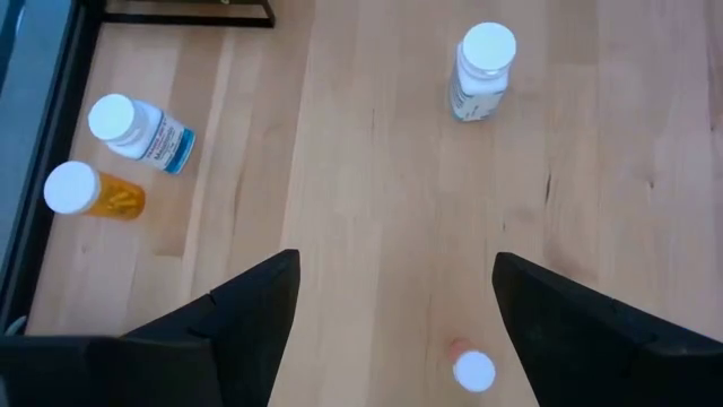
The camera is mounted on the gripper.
<question>If y increases upward from the bottom of the image, is the y of the matt white cap @ column 71, row 191 minus the y of the white bottle @ column 488, row 45 positive or negative?</question>
<answer>Negative</answer>
<question>Scanning the image from right to left, would you reach the white bottle @ column 488, row 45 after or before the gripper?</question>
<answer>Before</answer>
<question>If the robot clears objects from right to left in the image, which does it pick first, the white bottle @ column 488, row 45 or the matt white cap @ column 71, row 191?</question>
<answer>The white bottle</answer>
<question>Which is safer from a crop that removes the bottom part of the photo, the white bottle @ column 488, row 45 or the matt white cap @ column 71, row 191?</question>
<answer>The white bottle</answer>
